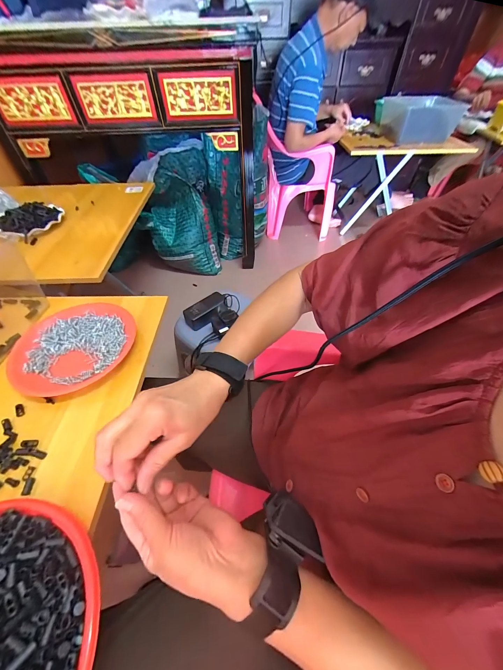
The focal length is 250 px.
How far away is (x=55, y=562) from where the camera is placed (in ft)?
0.835

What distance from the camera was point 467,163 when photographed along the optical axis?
175.1cm

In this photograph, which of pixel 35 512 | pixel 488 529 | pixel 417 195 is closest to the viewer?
pixel 488 529

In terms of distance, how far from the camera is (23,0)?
765 millimetres

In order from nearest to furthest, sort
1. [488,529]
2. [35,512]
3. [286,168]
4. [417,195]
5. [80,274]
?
[488,529], [35,512], [80,274], [286,168], [417,195]

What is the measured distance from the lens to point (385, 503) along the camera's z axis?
226 mm

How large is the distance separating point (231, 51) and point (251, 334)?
3.304 ft

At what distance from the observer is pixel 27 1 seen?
2.513ft

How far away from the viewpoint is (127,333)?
45.5cm

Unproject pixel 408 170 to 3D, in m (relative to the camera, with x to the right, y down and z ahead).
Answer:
(1.298, -1.355, 2.087)

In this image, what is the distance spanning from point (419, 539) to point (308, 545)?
0.307 ft

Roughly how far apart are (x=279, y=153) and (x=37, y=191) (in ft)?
3.430

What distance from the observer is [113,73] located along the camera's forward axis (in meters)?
0.805

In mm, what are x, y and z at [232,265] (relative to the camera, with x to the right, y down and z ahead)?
(-112, -405, 1465)

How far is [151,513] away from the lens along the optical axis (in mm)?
229

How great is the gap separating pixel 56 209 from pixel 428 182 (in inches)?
95.50

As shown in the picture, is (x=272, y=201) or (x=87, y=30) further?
(x=272, y=201)

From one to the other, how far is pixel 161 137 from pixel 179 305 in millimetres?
753

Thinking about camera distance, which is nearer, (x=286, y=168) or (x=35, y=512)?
(x=35, y=512)

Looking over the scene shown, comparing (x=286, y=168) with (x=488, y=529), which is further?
(x=286, y=168)

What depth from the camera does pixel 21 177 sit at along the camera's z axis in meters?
1.068

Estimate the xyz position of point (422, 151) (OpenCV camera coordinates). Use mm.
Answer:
(837, -902, 1241)

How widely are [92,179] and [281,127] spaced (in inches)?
35.83
